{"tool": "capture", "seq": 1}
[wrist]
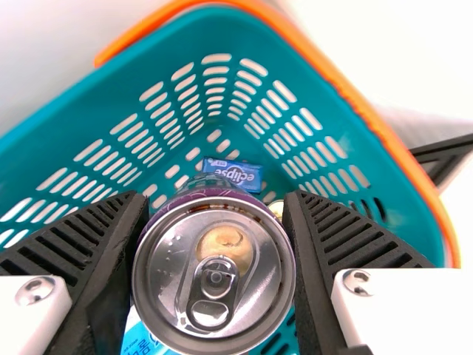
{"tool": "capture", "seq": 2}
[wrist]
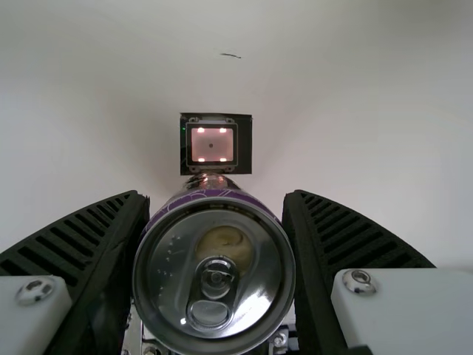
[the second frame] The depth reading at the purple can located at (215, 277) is 10 centimetres.
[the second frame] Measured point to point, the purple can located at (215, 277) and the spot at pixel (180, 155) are 20 centimetres apart.
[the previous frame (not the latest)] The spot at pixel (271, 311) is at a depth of 10 centimetres.
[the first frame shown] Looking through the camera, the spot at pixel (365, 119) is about 21 centimetres away.
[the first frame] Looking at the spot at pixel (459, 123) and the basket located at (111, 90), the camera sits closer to the basket located at (111, 90).
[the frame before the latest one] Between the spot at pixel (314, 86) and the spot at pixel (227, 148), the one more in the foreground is the spot at pixel (314, 86).
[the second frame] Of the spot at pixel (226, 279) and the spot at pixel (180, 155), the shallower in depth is the spot at pixel (226, 279).
